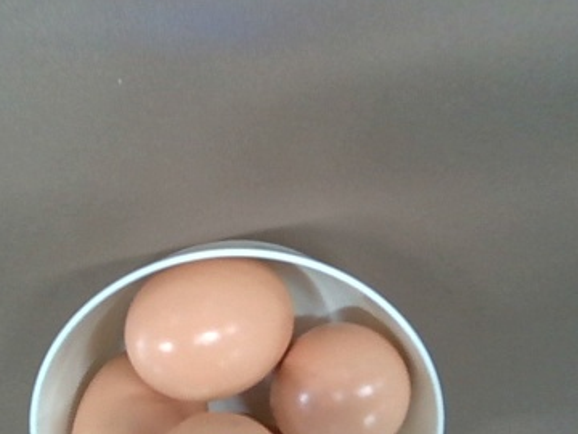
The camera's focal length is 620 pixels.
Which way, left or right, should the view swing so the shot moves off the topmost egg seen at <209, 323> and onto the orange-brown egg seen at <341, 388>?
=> Right
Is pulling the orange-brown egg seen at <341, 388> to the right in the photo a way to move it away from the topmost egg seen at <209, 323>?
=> Yes
